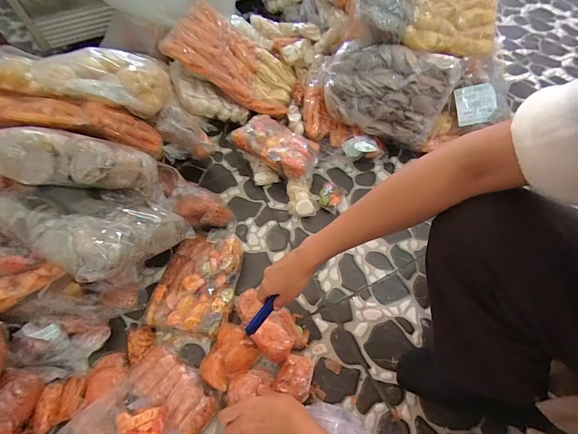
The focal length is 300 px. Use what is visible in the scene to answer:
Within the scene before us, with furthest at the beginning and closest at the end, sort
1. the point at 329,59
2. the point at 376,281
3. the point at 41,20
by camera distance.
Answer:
the point at 41,20 → the point at 329,59 → the point at 376,281

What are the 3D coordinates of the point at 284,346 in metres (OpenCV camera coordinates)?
(-0.007, 0.214, 0.504)

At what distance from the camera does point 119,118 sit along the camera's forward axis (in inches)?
20.74

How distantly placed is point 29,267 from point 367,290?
0.573 m

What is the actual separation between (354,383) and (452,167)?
1.351ft

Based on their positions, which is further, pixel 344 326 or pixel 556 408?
pixel 344 326

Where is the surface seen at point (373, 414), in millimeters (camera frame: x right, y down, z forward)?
(137, 320, 494)

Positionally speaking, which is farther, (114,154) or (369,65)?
(369,65)

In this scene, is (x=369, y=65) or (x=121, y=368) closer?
(x=121, y=368)

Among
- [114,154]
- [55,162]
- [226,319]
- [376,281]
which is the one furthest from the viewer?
[376,281]

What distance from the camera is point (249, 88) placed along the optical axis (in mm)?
788

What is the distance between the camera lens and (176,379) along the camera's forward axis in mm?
489

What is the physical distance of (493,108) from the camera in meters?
0.694

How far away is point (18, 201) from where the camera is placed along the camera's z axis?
0.435m

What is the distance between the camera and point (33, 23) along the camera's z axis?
0.853 m

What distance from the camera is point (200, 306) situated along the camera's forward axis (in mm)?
546

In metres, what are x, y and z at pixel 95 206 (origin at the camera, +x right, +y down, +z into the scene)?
(-0.300, -0.016, 0.473)

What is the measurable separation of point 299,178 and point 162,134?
0.300 metres

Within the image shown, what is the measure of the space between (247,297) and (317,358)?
0.543ft

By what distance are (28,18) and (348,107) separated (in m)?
0.916

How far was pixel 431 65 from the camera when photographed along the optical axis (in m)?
0.630

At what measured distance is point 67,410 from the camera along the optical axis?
18.50 inches

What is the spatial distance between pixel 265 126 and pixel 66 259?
1.610 ft
